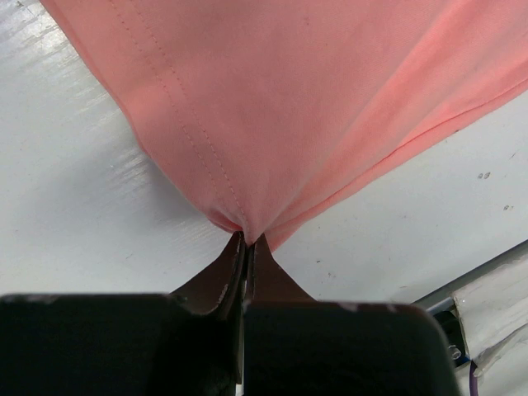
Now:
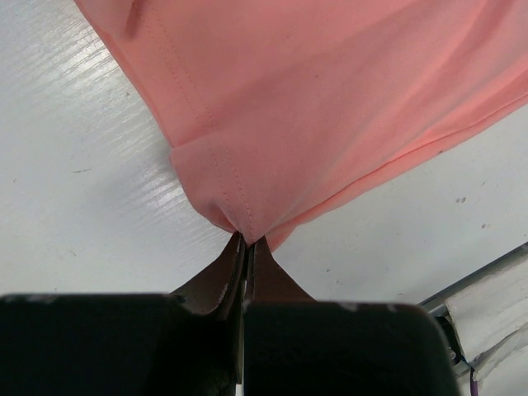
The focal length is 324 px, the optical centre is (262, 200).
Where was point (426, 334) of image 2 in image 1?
on the gripper
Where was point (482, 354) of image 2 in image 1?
[487, 350]
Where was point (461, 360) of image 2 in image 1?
[464, 357]
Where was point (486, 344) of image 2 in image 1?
[492, 339]
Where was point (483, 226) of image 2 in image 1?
[506, 207]
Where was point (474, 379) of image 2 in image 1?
[475, 375]
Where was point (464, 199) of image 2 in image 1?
[487, 174]
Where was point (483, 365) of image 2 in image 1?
[488, 362]
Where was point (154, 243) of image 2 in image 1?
[89, 232]
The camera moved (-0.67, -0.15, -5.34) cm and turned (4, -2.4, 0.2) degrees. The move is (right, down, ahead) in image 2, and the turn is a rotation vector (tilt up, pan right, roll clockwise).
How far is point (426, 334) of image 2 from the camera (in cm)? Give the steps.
In image 1: it moves with the camera, so can't triangulate
Estimated depth: about 3.1 cm
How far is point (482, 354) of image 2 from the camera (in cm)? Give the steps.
In image 1: (487, 350)
Lens distortion: small
Corrected for the turn = (487, 350) rotated by (-4, 2.4, -0.2) degrees = (517, 383)
Shift in x = 517 - 482 = 35 px
Pixels from centre = 517 - 262 = 255 px
Depth = (focal length * move right - pixels from centre * move ahead) / shift = (324 * (-0.67) - 255 * (-5.34)) / 35 = (-217.08 - (-1361.7)) / 35 = 1144.62 / 35 = 32.7 cm
